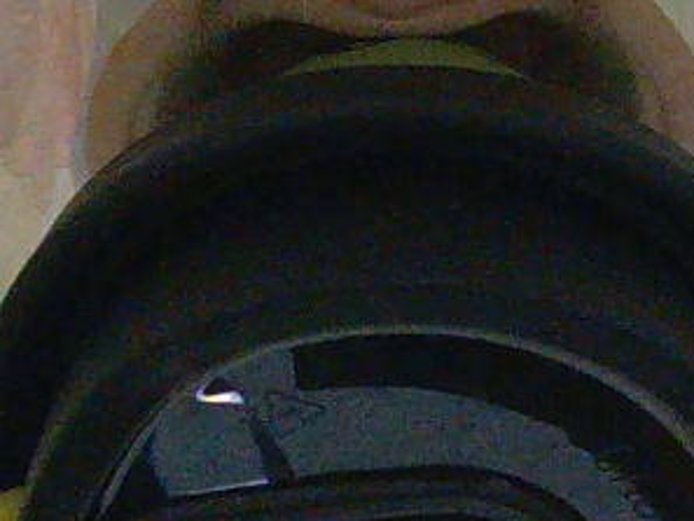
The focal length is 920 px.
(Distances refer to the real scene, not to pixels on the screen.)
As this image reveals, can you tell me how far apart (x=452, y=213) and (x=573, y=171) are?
0.48 inches

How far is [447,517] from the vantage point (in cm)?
7.5

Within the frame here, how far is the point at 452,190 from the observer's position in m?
0.073

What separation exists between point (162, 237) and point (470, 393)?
0.096 ft

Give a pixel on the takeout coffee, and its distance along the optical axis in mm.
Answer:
[412,398], 71 mm

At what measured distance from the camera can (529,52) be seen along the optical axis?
12.1cm

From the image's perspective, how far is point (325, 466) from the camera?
0.074m

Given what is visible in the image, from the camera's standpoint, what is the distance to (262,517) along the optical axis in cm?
7.5

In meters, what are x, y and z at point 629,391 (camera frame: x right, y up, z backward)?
(0.021, -0.009, -0.066)

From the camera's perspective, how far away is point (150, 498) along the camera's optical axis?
3.01 inches

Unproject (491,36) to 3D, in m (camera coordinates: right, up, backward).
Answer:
(0.019, 0.030, -0.119)

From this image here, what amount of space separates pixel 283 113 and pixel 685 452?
0.041 meters

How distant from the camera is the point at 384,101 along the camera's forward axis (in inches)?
2.90

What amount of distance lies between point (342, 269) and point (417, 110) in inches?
0.62

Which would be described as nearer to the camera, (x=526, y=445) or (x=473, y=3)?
(x=526, y=445)

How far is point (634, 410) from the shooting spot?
0.226 ft
